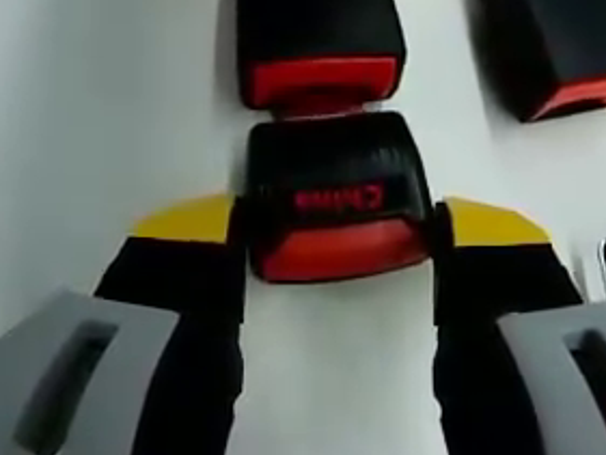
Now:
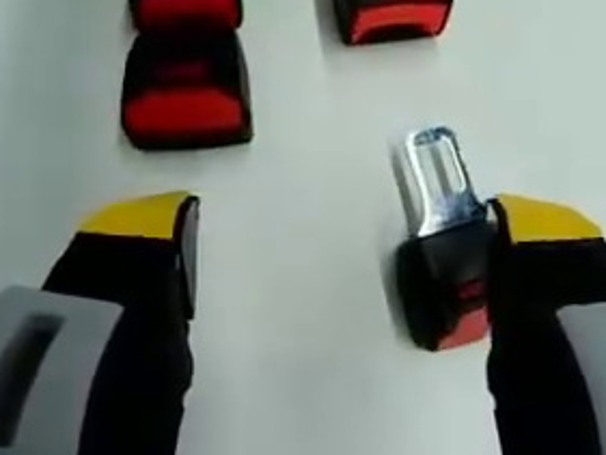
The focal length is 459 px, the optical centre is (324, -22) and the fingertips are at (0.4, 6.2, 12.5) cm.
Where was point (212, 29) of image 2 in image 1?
[364, 112]
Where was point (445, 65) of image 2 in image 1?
out of view
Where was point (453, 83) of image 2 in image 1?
out of view
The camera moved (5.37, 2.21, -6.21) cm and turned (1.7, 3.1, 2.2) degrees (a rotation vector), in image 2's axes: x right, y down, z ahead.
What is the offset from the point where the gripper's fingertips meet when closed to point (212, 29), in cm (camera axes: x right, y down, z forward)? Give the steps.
In image 1: (364, 112)
Lens distortion: small
With the camera's turn undone = (364, 112) rotated by (-1.7, -3.1, -2.2) degrees = (345, 125)
Parallax in x = 345 − 212 = 133 px
Pixels from centre = 345 − 324 = 21 px
Depth = (focal length × move right − pixels from centre × move ahead) ÷ parallax = (459 × 5.37 − 21 × (-6.21)) ÷ 133 = (2464.83 − (-130.41)) ÷ 133 = 2595.24 ÷ 133 = 19.5 cm
Right of the camera = (x − centre x) × depth ÷ focal length = (212 − 324) × 19.5 ÷ 459 = -4.8 cm
Down from the camera = (y − centre y) × depth ÷ focal length = (29 − (-22)) × 19.5 ÷ 459 = 2.2 cm
From the fingertips = (right, down, depth) − fingertips = (-4.8, 2.2, 19.5) − (0.4, 6.2, 12.5) = (-5.2, -4.0, 7.0) cm
Would the fingertips close on that exact spot? no
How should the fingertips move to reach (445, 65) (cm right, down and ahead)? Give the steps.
In image 1: out of view, so can't triangulate
Depth ≈ 21.3 cm
Right of the camera ≈ 5.8 cm
Down from the camera ≈ 4.2 cm
From the fingertips = (right, down, depth) − fingertips = (5.8, 4.2, 21.3) − (0.4, 6.2, 12.5) = (5.4, -2.0, 8.8) cm
Would the fingertips close on that exact spot? no
